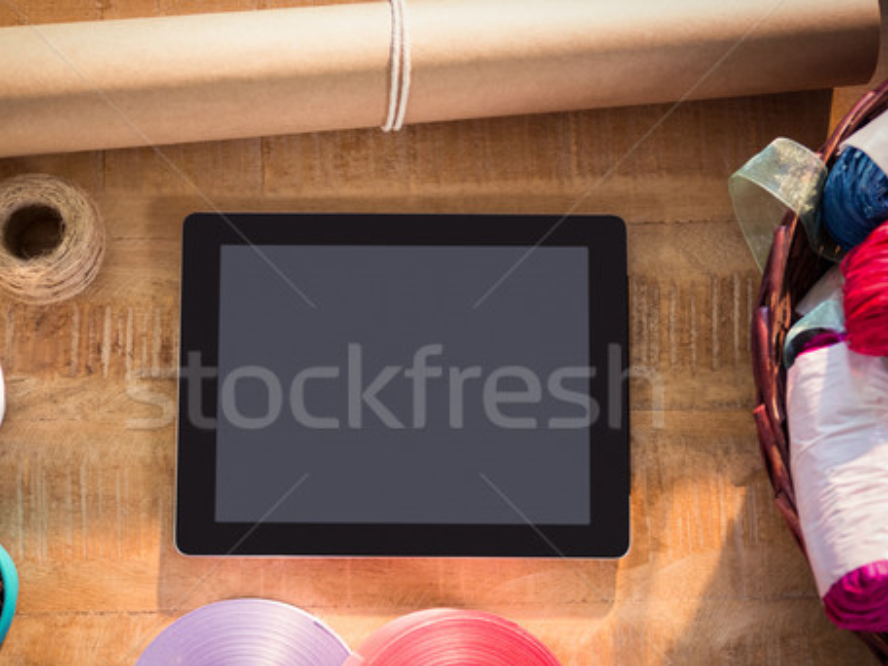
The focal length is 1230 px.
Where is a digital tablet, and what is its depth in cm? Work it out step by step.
Position in the image: (402, 386)
Opposite edges: (180, 386), (628, 386)
Span in the image = 628 − 180 = 448 px
Real span ≈ 23.7 cm
Depth = focal length × real span ÷ span in the image = 1230 × 23.7 ÷ 448 = 65.1 cm
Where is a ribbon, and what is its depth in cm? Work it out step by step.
Position in the image: (779, 195)
Opposite edges: (766, 263), (776, 139)
Span in the image = √((776 − 766)² + (263 − 139)²) = 124 px
Real span ≈ 6.1 cm
Depth = focal length × real span ÷ span in the image = 1230 × 6.1 ÷ 124 = 60.5 cm
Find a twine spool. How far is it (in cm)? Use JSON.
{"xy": [39, 238], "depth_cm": 67.7}
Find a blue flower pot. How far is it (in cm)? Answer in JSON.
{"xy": [0, 567], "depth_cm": 64.1}
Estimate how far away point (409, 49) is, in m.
0.63
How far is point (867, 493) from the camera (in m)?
0.56
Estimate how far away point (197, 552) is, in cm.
65.2
